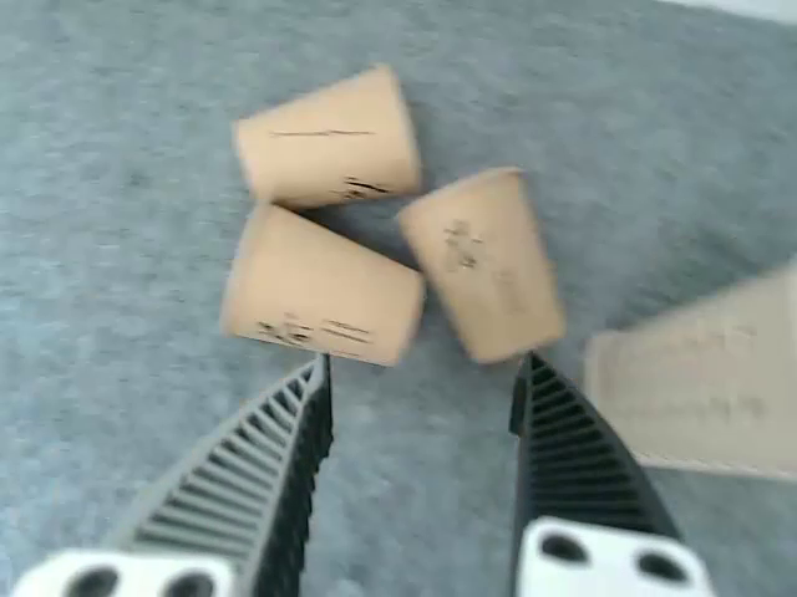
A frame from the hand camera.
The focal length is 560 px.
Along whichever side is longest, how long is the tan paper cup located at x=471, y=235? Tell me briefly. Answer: 88 millimeters or so.
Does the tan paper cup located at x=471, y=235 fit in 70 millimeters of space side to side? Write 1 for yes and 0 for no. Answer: 1
